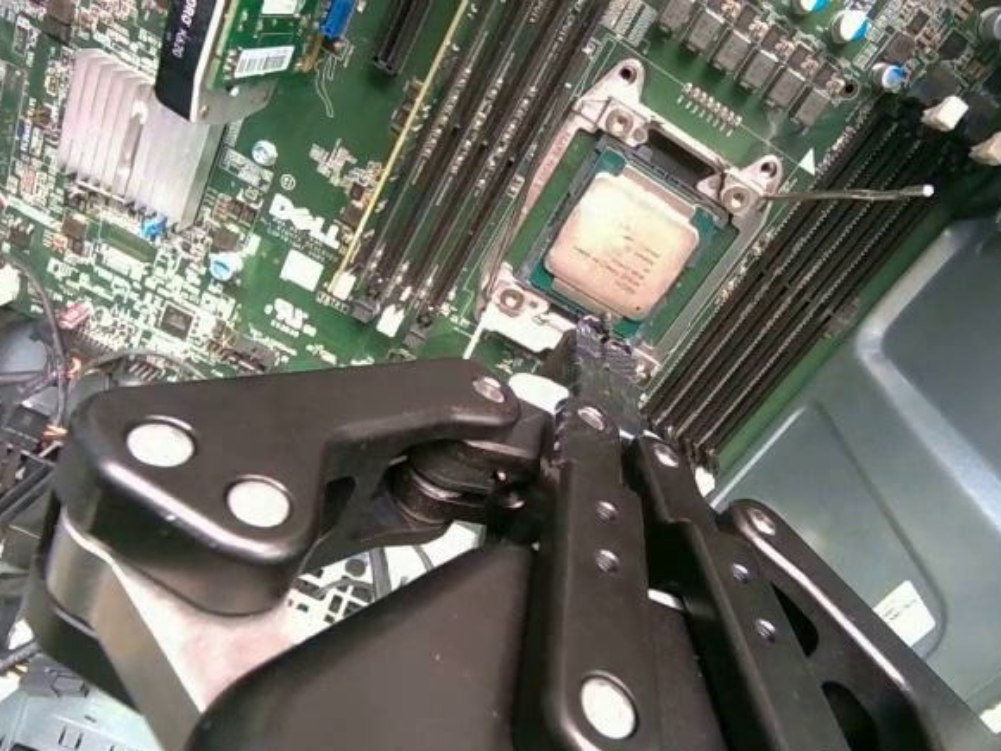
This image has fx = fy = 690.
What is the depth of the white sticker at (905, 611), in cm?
18.2
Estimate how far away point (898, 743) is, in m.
0.090
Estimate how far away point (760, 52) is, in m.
0.203
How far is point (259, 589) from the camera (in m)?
0.067
